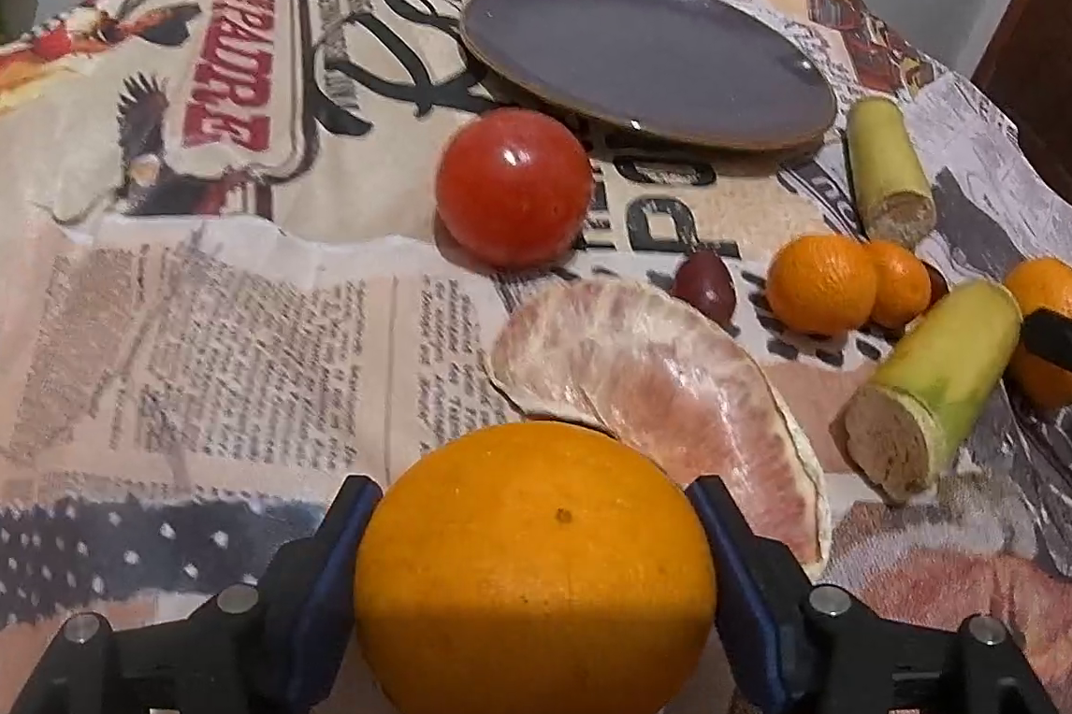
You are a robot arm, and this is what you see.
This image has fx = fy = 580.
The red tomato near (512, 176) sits 15.8 centimeters from the camera.
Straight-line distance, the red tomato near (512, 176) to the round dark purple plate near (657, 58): 16.7 centimeters.
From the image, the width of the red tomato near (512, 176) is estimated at 4.5 centimeters.
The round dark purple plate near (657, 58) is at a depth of 27.1 centimeters.
